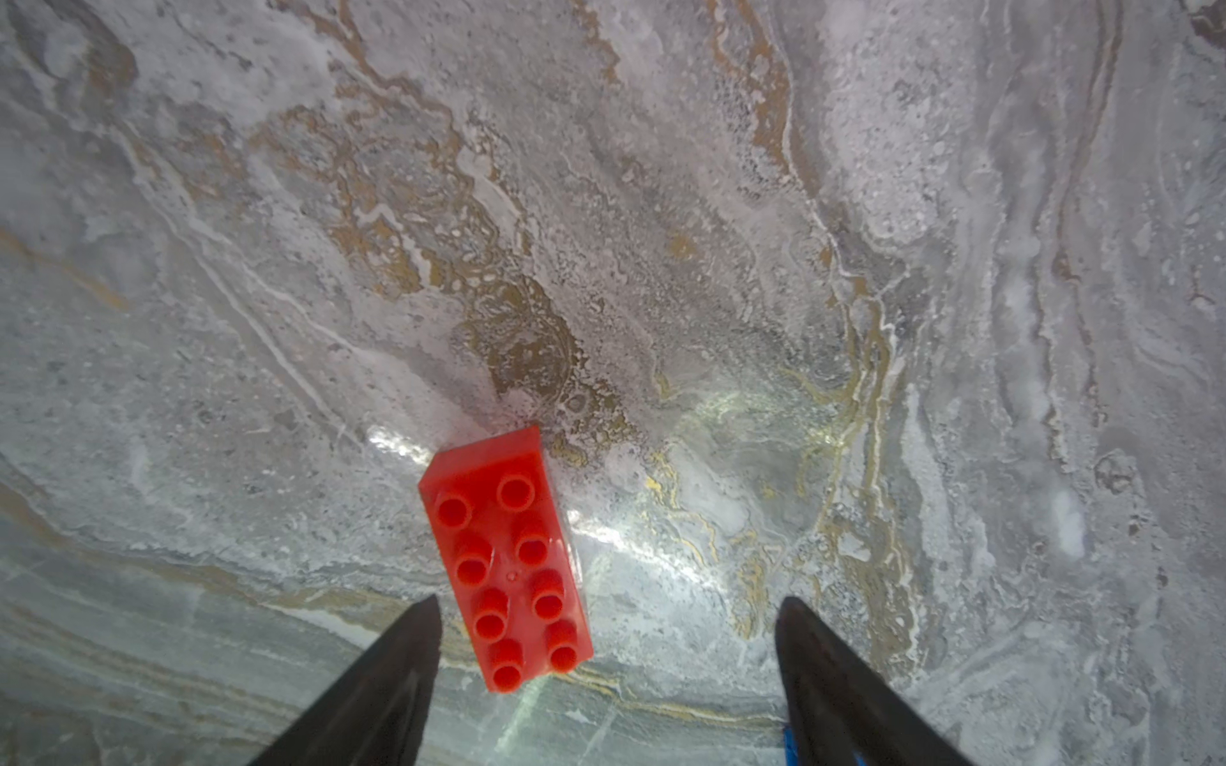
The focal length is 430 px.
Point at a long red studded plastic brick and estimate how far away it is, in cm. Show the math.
Position in the image: (483, 488)
Opposite edges: (450, 579), (565, 547)
Size in pixels = √((565 - 450)² + (579 - 547)²) = 119 px
Physical size ≈ 3.0 cm
Depth = focal length · physical size / size in pixels = 430 · 3.0 / 119 = 10.8 cm
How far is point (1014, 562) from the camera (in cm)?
17.2
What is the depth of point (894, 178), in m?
0.133
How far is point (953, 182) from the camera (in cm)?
13.7
